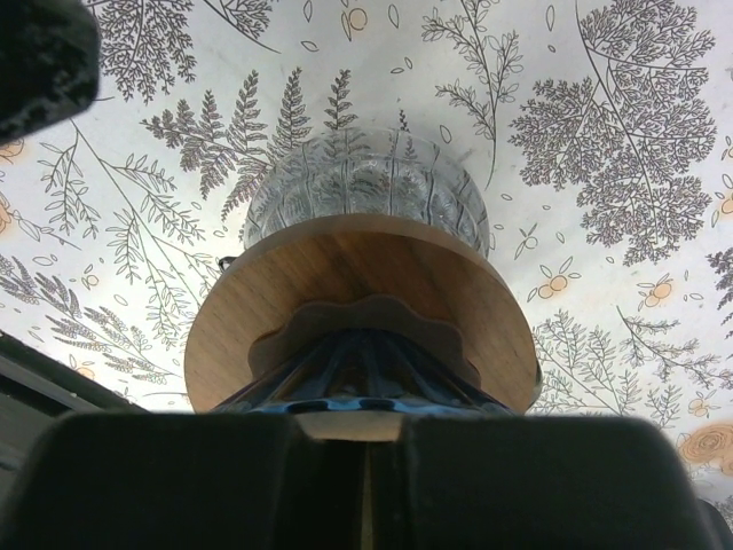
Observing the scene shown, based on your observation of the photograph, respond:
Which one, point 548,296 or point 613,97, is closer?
point 613,97

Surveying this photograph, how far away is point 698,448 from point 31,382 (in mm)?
446

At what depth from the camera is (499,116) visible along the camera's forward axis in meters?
0.196

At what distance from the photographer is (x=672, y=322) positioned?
0.259 meters

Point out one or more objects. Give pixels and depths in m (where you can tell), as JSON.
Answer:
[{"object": "wooden collar", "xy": [356, 287], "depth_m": 0.113}, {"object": "clear glass server", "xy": [367, 190]}, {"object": "dripper", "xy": [367, 355], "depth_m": 0.109}, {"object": "tan coffee filter", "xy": [349, 424]}]

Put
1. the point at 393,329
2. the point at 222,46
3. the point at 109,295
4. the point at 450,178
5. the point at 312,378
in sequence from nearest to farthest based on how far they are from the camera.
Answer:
the point at 312,378 → the point at 393,329 → the point at 222,46 → the point at 450,178 → the point at 109,295

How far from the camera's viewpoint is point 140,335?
246 millimetres

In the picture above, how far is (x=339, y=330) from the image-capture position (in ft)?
0.380

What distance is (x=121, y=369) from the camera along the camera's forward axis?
258 millimetres

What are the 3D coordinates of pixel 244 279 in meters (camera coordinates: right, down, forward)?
(-0.032, 0.000, 0.113)

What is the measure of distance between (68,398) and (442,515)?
31.4 cm

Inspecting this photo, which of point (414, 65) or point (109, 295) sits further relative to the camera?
point (109, 295)

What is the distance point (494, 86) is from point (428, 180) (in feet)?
0.155

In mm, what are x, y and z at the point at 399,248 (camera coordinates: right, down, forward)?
(7, -8, 109)

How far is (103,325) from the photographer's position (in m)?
0.242

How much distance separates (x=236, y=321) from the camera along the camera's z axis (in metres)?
0.118

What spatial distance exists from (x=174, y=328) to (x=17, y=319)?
82mm

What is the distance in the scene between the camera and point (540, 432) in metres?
0.033
